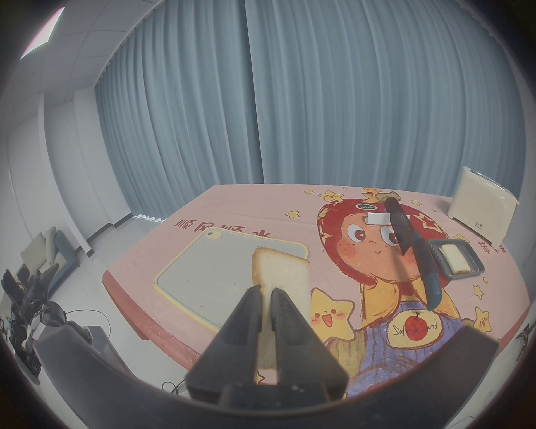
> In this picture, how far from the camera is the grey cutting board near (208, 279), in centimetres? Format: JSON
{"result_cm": 22.8}
